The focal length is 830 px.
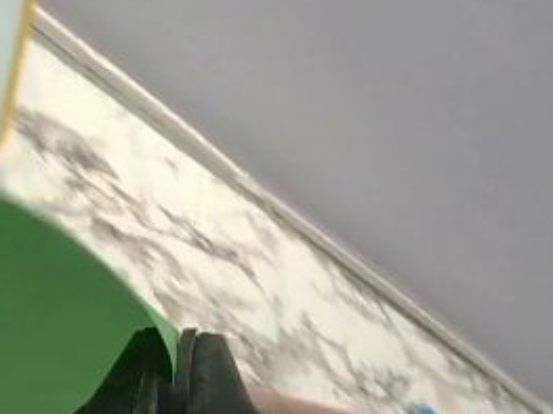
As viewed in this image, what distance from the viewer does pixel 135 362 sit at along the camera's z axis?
0.120 m

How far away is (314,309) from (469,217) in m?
0.177

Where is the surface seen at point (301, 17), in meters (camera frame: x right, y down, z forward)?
(0.018, -0.141, 0.630)

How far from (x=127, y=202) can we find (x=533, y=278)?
0.444 metres

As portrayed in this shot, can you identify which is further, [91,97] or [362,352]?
[362,352]

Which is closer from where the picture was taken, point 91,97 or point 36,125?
point 36,125

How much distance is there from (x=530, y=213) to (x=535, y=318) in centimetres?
16.8

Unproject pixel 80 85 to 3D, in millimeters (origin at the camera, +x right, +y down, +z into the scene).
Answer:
(-148, -91, 617)

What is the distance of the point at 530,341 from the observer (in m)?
0.918

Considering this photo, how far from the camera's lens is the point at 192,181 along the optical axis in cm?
66.5

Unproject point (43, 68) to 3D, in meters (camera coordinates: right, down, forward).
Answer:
(-0.170, -0.101, 0.594)

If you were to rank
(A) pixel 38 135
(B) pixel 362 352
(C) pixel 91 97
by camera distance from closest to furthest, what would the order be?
(A) pixel 38 135, (C) pixel 91 97, (B) pixel 362 352

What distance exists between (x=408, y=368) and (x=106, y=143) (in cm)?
37.2

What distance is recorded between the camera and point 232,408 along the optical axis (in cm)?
10.1

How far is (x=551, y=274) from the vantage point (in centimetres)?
83.0

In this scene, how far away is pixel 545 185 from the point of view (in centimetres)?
74.1

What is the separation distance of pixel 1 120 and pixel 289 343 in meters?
0.306

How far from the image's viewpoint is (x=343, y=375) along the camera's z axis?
2.302ft

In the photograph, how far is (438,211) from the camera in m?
0.774

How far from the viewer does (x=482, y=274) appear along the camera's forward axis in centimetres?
83.5

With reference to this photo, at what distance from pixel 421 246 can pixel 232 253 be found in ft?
0.752

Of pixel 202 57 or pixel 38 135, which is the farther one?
pixel 202 57

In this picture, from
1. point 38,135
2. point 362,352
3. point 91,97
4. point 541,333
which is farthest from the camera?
point 541,333
